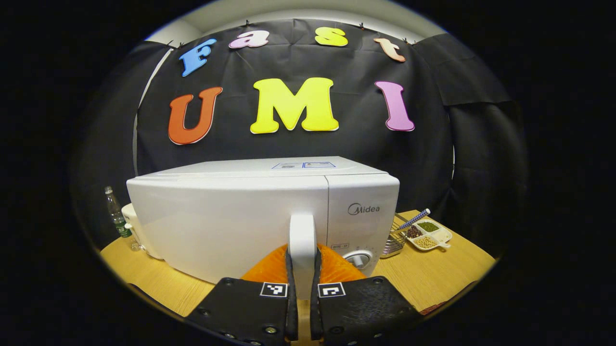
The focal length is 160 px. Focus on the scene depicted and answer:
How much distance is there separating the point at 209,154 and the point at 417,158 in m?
0.91

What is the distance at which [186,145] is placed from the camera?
0.50 m

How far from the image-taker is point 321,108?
562 mm

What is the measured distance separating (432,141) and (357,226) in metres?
0.74

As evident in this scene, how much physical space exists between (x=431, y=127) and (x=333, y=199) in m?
0.77

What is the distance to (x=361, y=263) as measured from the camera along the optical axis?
12.8 centimetres

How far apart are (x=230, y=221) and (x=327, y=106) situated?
58.9 centimetres

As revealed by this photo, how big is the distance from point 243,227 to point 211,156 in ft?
1.72

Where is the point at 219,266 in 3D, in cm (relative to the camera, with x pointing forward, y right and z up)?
(14.5, -11.5, -13.9)

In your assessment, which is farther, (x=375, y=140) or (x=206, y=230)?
(x=375, y=140)

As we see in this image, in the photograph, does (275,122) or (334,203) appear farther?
(275,122)

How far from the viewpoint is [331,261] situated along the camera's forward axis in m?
0.10

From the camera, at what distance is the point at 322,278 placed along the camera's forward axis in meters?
0.08

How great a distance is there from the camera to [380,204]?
128 millimetres

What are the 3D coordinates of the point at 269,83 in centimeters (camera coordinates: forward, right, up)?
(53.0, -15.1, 43.7)

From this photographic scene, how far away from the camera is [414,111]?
547 millimetres

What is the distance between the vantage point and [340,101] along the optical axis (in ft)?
1.84

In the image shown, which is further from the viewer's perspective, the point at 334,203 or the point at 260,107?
the point at 260,107

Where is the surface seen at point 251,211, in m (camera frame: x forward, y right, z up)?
(0.129, -0.049, -0.038)

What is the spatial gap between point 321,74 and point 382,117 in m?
0.35

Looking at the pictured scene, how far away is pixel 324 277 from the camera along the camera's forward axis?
0.08 meters
